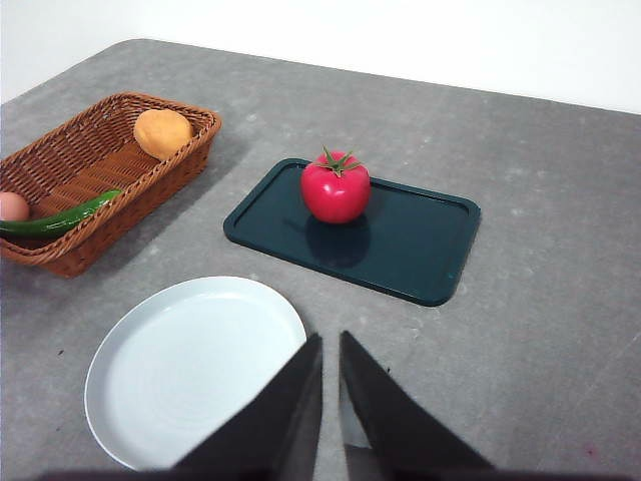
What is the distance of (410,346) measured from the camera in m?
0.406

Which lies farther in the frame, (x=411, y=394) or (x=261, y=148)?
(x=261, y=148)

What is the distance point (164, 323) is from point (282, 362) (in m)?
0.124

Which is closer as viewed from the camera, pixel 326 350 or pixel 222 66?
pixel 326 350

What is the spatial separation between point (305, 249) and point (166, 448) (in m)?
0.231

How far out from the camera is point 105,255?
1.656ft

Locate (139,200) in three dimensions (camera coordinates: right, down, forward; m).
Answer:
(-0.214, -0.044, 0.513)

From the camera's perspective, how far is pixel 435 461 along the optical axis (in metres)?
0.067

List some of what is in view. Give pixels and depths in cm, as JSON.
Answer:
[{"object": "orange rounded fruit", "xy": [161, 132], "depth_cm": 56.0}, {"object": "glossy red tomato", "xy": [335, 186], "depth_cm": 47.2}, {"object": "brown wicker basket", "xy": [61, 252], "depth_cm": 42.7}, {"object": "pale grey plate", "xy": [190, 361], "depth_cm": 40.0}, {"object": "dark rectangular tray", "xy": [421, 242], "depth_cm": 49.1}, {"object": "green pepper", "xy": [55, 220], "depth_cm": 49.0}]

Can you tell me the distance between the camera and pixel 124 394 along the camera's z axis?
1.249 feet

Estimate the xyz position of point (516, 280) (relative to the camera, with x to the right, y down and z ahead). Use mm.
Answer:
(188, 41, 454)

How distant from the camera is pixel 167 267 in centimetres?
48.8

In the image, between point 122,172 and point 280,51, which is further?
point 280,51

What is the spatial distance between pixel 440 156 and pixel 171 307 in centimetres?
38.8

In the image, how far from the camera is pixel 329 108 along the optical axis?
2.334 ft

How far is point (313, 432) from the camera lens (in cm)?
10.1

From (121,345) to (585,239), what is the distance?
0.478m

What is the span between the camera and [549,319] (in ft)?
1.378
